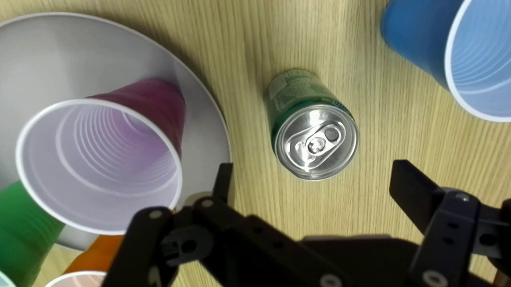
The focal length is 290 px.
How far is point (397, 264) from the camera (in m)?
0.086
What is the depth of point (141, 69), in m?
0.261
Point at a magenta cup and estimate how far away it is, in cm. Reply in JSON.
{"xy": [98, 146], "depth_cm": 21.9}
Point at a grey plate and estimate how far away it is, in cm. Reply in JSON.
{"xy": [73, 56], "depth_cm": 25.6}
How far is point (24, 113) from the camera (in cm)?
27.9
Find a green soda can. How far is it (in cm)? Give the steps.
Location: (313, 126)
Opposite edges: (276, 155), (336, 98)
Apparent span = √((336 - 276)² + (155 - 98)²) = 83 px
True span ≈ 5.2 cm
Distance = focal length · true span / apparent span = 290 · 5.2 / 83 = 18.2 cm
